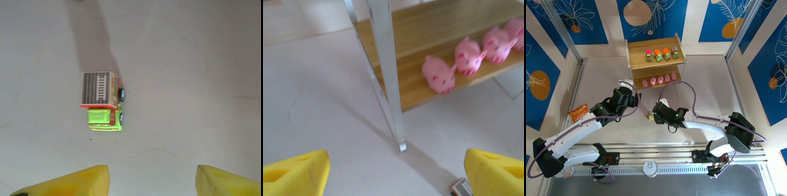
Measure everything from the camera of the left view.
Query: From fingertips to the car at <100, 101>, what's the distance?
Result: From the fingertips, the distance to the car at <100, 101> comes to 7.9 cm.
